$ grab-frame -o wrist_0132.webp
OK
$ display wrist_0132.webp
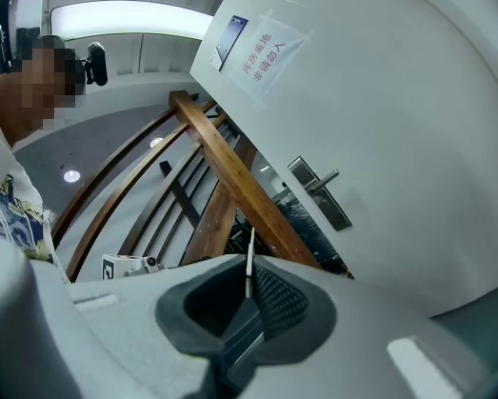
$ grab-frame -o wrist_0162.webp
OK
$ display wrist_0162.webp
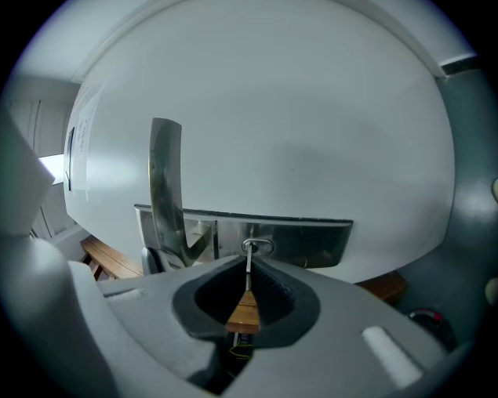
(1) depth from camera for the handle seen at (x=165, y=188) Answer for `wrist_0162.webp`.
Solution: 0.090 m.
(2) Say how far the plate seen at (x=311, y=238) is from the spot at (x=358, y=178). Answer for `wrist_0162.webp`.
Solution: 0.112 m.
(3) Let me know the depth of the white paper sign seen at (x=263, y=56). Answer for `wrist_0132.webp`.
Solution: 0.390 m.
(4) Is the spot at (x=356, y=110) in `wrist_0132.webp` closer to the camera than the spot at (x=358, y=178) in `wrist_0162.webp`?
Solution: No.
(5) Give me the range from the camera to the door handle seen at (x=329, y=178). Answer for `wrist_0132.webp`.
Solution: 0.413 m.
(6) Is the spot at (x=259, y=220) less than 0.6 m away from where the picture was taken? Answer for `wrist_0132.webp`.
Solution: No.
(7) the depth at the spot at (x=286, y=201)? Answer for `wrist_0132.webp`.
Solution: 1.189 m.
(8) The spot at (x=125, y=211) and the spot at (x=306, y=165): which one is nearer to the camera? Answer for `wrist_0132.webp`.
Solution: The spot at (x=306, y=165).
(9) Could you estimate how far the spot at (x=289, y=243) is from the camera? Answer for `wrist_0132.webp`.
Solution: 0.813 m.
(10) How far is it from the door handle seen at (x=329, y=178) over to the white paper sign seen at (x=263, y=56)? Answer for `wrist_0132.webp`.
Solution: 0.515 m.
